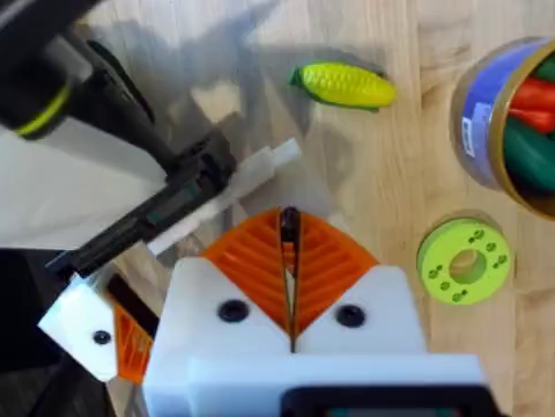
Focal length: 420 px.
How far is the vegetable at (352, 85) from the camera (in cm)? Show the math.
Physical size ~ 8.8 cm
Edge pixels: (292, 77), (396, 92)
Size in the image = sqrt((396 - 292)**2 + (92 - 77)**2) = 105 px
Distance = focal length * physical size / size in the image = 420 * 8.8 / 105 = 35.2 cm
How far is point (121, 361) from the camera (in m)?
0.25
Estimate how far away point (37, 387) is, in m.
1.45
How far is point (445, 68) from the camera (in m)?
0.37
